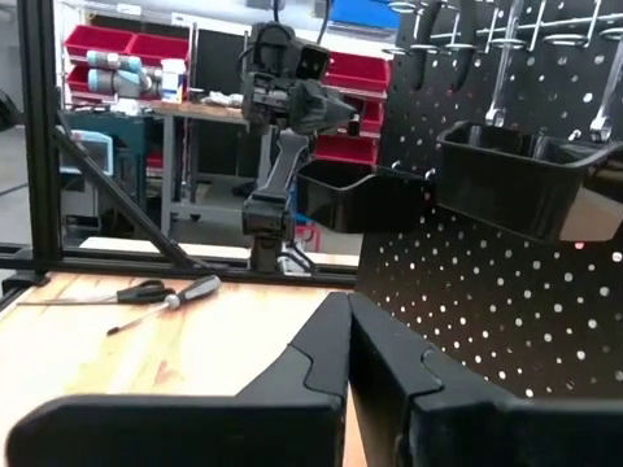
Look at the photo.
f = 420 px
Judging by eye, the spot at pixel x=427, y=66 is 0.408 m from the camera.
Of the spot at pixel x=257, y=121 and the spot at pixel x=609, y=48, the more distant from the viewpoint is the spot at pixel x=257, y=121.
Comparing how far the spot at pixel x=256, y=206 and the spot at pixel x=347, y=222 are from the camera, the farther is the spot at pixel x=256, y=206.
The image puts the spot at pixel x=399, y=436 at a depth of 0.066 m.
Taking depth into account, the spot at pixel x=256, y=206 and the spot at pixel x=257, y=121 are 0.215 m apart.
